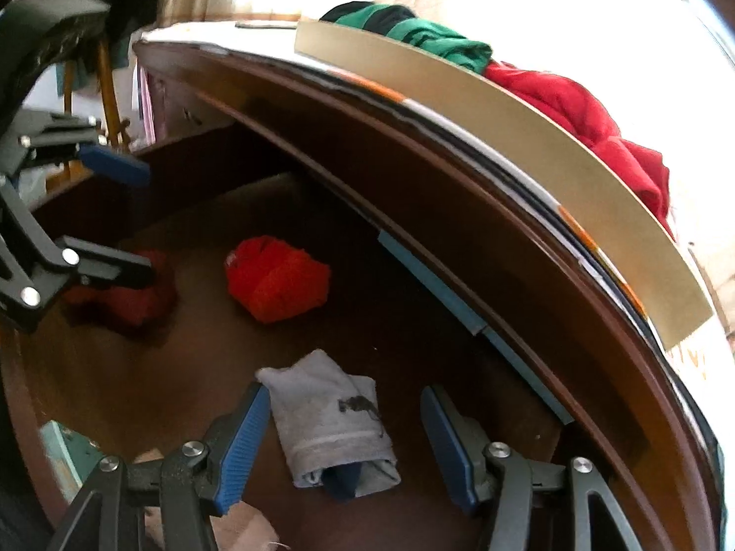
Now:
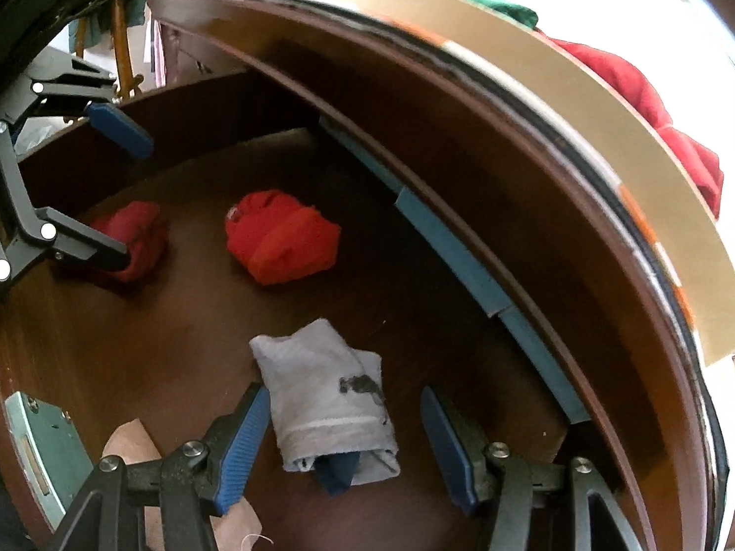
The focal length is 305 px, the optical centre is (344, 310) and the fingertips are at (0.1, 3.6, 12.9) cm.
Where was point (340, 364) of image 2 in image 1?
[338, 388]
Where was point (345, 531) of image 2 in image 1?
[356, 538]
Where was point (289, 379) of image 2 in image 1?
[293, 404]
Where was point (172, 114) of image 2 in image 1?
[166, 164]
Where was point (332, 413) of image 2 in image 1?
[333, 430]
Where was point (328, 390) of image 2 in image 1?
[328, 411]
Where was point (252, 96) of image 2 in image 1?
[240, 147]
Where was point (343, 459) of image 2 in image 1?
[348, 470]
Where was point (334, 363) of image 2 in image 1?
[332, 387]
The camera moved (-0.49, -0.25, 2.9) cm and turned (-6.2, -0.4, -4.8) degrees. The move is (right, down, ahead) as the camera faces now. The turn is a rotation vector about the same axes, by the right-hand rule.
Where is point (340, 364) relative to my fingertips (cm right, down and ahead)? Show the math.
Same point in image 1: (338, 388)
Lens distortion: too large to triangulate
Depth by eye ≈ 19.2 cm
Right of the camera = (x - centre x) · depth / focal length = (340 - 344) · 19.2 / 305 = -0.3 cm
Down from the camera = (y - centre y) · depth / focal length = (364 - 310) · 19.2 / 305 = 3.4 cm
Offset = (right, down, depth) - fingertips = (-0.3, 3.4, 19.2) - (0.1, 3.6, 12.9) = (-0.4, -0.2, 6.3) cm
Between the fingers? no
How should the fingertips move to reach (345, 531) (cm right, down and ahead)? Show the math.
Same point in image 1: (356, 538)
Lens distortion: too large to triangulate
Depth by eye ≈ 18.1 cm
Right of the camera ≈ 0.1 cm
Down from the camera ≈ 16.3 cm
Offset = (right, down, depth) - fingertips = (0.1, 16.3, 18.1) - (0.1, 3.6, 12.9) = (0.0, 12.7, 5.2) cm
Between the fingers? no
